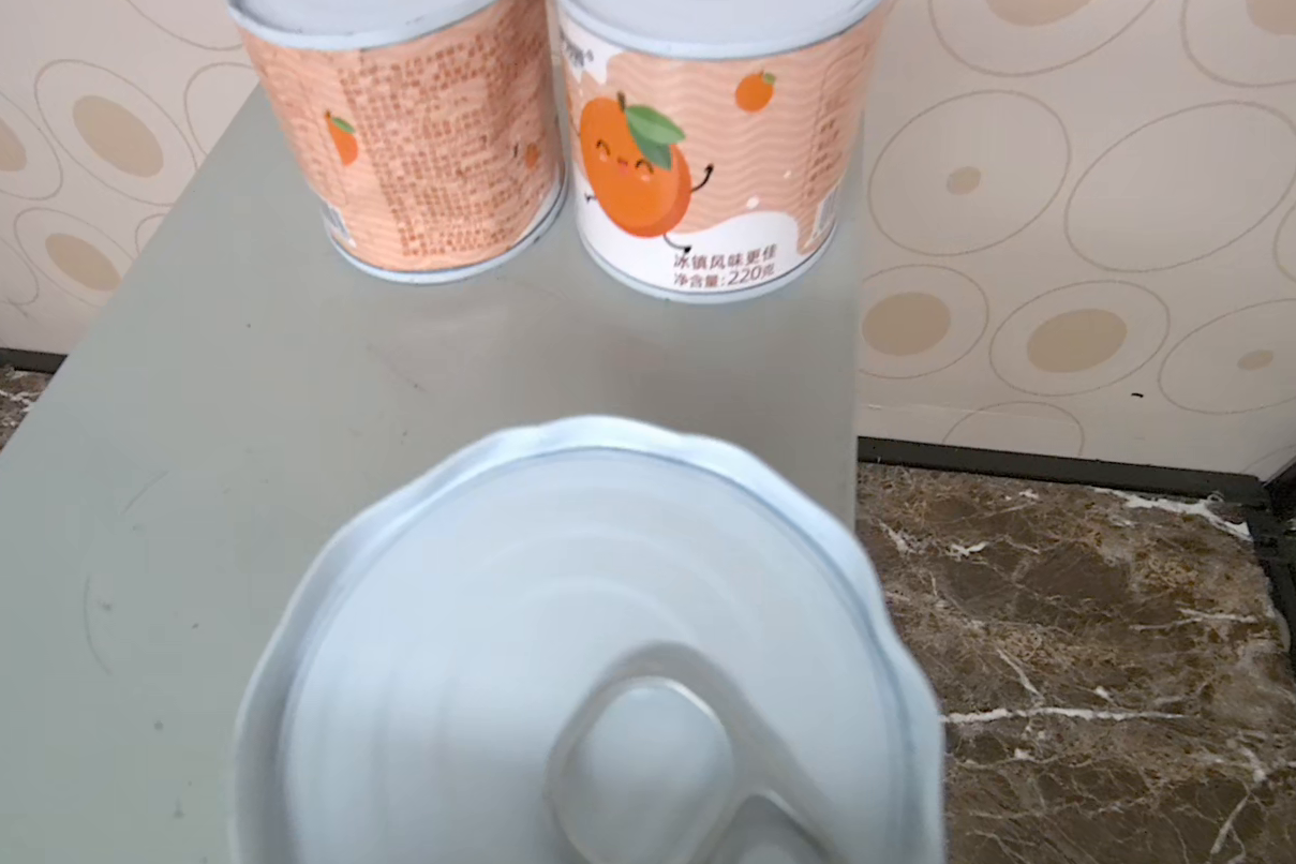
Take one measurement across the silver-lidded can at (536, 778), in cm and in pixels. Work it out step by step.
Real span ≈ 7.2 cm
Edges: (233, 778), (940, 778)
Apparent span = 940 − 233 = 707 px
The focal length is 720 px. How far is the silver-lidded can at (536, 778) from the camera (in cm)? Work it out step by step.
Distance = focal length × real span / apparent span = 720 × 7.2 / 707 = 7.3 cm
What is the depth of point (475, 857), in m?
0.073
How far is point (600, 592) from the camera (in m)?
0.085
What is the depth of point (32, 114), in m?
0.500
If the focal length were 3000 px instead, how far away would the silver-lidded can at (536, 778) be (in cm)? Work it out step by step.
Distance = focal length × real span / apparent span = 3000 × 7.2 / 707 = 30.6 cm
